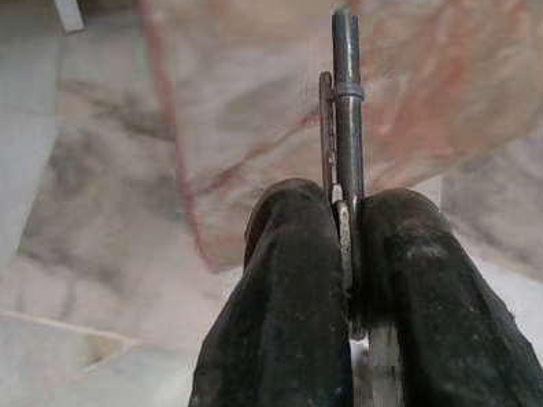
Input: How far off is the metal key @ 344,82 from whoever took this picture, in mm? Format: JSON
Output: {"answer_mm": 104}
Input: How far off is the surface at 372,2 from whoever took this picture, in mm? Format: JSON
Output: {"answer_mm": 370}
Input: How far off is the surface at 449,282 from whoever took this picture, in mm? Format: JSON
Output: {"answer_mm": 64}
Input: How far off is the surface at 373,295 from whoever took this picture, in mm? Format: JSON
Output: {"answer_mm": 77}
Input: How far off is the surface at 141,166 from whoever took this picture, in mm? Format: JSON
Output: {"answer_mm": 912}
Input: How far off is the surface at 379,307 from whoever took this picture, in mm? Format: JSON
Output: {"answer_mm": 73}
